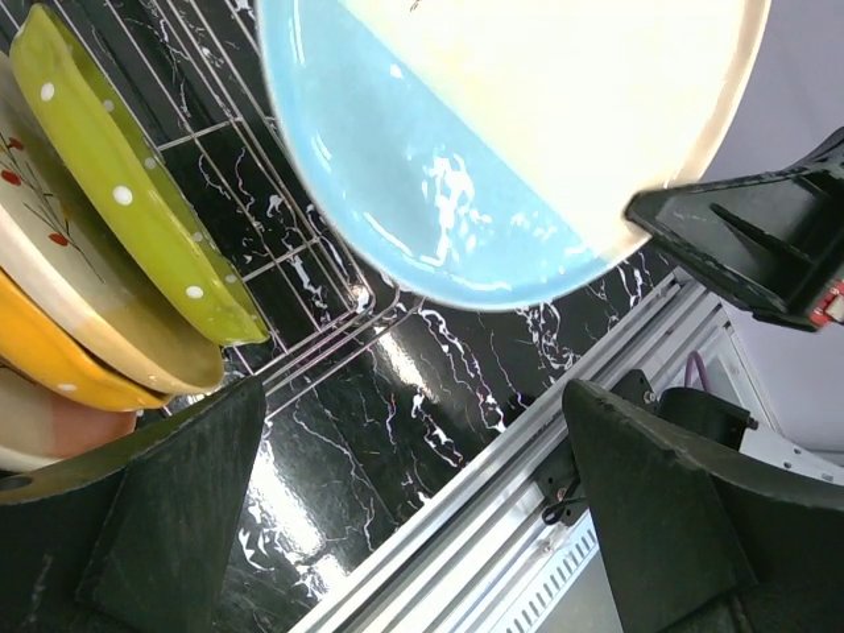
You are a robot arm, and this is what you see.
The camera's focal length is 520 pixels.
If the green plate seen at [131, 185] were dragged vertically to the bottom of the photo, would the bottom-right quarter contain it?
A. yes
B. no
B

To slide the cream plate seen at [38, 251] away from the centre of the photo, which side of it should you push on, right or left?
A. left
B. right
B

